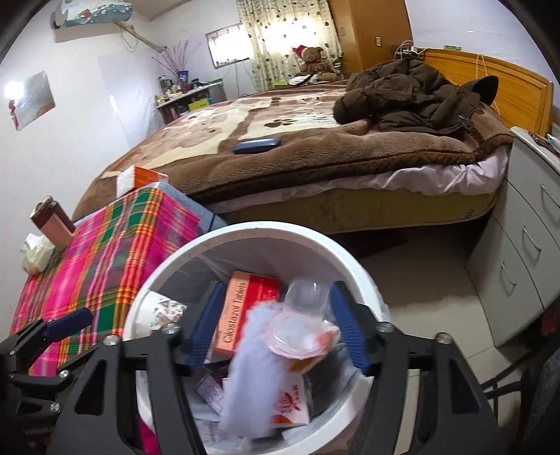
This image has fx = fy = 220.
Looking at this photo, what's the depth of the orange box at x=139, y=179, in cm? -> 44.5 centimeters from the camera.
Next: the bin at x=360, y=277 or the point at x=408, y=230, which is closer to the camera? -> The bin at x=360, y=277 is in front.
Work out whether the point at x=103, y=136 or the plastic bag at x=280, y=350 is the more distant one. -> The point at x=103, y=136, I'd say.
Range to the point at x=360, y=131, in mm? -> Maybe 532 millimeters.
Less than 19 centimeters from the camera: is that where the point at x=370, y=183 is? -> No
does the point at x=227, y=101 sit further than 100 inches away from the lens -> No
